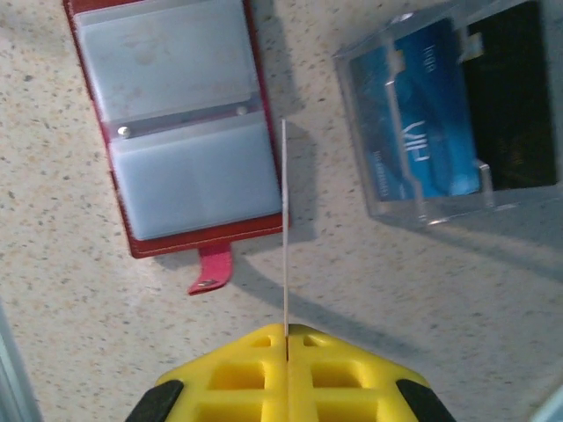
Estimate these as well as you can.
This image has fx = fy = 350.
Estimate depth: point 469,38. About 16.9cm
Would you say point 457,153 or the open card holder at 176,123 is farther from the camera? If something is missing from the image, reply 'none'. The open card holder at 176,123
